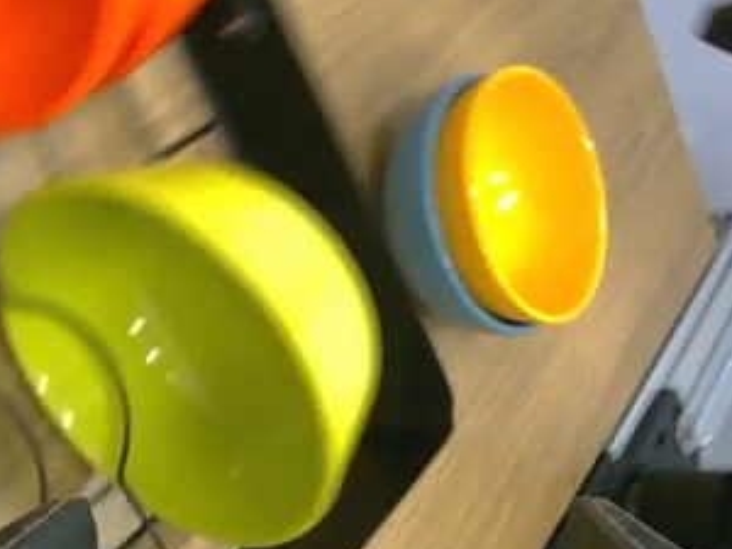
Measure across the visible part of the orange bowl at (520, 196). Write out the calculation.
Physical span ≈ 11.1 cm
Edge pixels: (523, 67), (523, 318)
Span in pixels = 318 - 67 = 251 px
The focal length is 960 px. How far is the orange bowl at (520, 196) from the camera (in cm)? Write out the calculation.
Depth = focal length × physical span / span in pixels = 960 × 11.1 / 251 = 42.5 cm
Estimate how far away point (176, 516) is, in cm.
28.4
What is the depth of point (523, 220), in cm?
46.1
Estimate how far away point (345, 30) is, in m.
0.422
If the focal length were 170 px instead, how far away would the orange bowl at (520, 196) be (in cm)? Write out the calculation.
Depth = focal length × physical span / span in pixels = 170 × 11.1 / 251 = 7.5 cm
